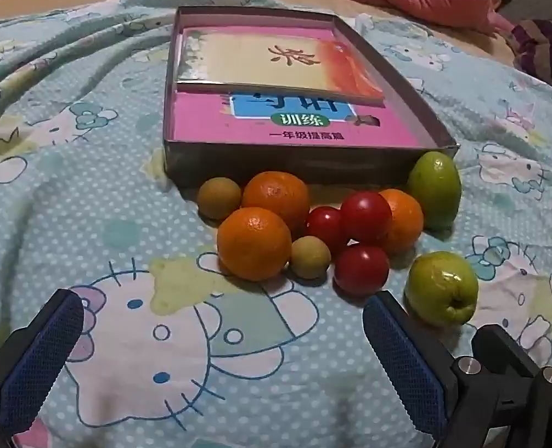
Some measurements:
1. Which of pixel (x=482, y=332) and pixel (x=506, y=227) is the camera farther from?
Given pixel (x=482, y=332) and pixel (x=506, y=227), the farther one from the lens is pixel (x=506, y=227).
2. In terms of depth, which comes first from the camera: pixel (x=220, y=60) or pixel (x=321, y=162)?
Between pixel (x=220, y=60) and pixel (x=321, y=162), the one that comes first in depth is pixel (x=321, y=162).
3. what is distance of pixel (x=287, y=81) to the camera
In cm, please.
From the lens, pixel (x=287, y=81) is about 30 cm away.
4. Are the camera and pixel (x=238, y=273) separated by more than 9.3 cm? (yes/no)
Yes
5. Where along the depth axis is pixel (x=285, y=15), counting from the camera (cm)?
From the viewpoint of this photo, pixel (x=285, y=15) is 40 cm away.
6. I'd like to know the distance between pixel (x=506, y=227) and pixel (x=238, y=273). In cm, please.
The actual distance between pixel (x=506, y=227) and pixel (x=238, y=273) is close to 22 cm.
